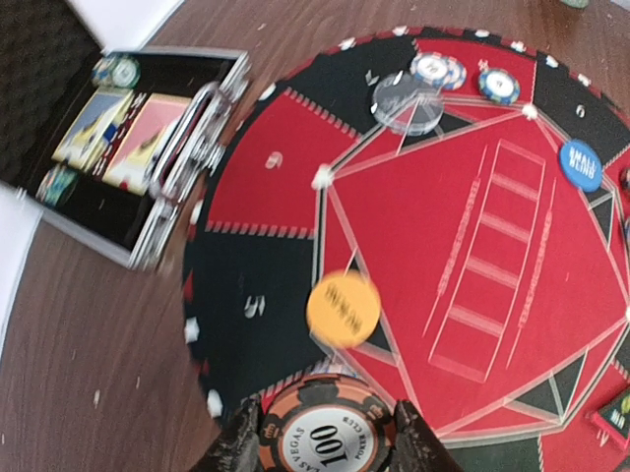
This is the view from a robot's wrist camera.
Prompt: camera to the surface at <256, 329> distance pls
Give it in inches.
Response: ~8.9 inches

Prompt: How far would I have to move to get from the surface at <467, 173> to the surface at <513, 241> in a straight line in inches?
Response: ~2.5 inches

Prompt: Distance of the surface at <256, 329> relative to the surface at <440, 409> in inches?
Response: ~5.5 inches

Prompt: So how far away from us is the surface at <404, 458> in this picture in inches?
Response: ~3.0 inches

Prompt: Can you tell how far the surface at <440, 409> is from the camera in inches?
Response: ~7.8 inches

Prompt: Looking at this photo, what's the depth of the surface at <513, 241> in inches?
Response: ~8.7 inches

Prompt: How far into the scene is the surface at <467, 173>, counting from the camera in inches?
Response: ~9.4 inches

